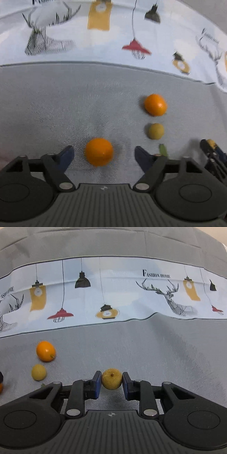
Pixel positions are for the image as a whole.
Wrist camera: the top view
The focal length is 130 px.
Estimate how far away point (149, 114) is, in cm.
22.2
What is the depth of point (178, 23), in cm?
30.9
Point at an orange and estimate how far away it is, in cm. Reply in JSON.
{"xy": [98, 151], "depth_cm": 15.3}
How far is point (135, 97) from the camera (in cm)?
23.1
